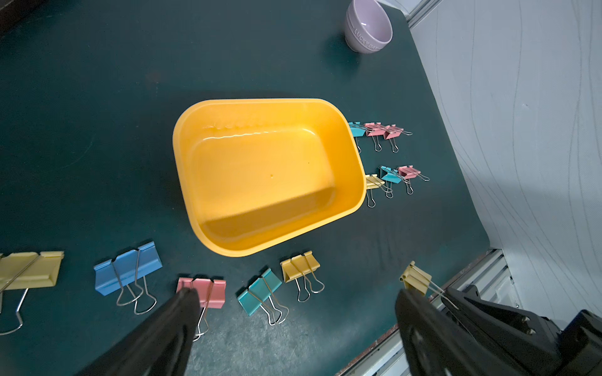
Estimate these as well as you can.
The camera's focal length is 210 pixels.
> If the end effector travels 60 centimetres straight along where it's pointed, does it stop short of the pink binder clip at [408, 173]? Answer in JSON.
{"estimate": false}
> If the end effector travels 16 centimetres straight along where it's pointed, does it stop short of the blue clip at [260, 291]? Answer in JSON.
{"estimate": false}
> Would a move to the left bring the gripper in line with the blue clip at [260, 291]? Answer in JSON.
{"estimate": true}
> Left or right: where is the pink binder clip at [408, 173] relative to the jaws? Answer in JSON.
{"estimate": "right"}
